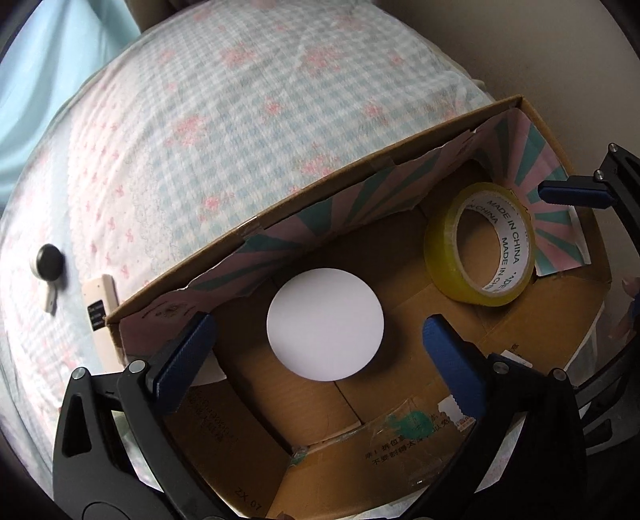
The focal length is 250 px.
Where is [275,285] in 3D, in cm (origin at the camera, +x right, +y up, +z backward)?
(-3.5, -3.2, -19.0)

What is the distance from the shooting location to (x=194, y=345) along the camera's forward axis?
87 mm

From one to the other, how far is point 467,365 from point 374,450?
4.51 inches

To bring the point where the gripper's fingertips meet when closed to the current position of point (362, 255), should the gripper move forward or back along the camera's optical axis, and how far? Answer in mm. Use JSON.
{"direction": "forward", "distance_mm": 61}

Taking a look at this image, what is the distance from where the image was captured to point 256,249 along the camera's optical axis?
0.12m

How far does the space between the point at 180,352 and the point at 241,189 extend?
0.16 m

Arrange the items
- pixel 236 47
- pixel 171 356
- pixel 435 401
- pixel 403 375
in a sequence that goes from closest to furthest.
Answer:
pixel 171 356 → pixel 435 401 → pixel 403 375 → pixel 236 47

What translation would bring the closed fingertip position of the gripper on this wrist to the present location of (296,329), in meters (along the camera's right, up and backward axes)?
(-0.014, -0.014, -0.005)

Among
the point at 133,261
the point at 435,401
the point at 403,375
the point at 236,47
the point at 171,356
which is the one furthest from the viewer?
the point at 236,47

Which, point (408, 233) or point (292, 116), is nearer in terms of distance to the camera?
point (408, 233)

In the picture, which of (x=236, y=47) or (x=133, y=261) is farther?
(x=236, y=47)

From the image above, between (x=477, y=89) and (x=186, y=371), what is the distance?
0.37 metres

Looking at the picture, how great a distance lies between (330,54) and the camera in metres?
0.23

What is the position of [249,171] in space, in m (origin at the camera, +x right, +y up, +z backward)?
(-0.064, 0.066, -0.209)

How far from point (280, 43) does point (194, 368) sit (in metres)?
0.34

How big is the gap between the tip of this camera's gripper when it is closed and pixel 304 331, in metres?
0.02

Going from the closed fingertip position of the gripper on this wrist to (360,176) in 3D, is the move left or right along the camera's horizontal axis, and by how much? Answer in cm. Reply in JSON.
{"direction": "right", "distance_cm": 1.8}

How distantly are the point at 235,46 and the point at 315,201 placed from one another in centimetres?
29.9

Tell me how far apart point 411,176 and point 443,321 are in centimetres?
8.1

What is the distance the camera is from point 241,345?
0.603 ft

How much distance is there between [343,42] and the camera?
23.4 cm

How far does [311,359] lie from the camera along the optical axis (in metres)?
0.13

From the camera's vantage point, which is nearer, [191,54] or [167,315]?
[167,315]

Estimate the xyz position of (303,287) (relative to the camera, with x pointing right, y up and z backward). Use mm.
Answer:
(-10, -25, -139)

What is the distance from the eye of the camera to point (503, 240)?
0.18m

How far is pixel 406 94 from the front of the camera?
215mm

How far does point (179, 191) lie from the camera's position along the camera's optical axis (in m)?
0.21
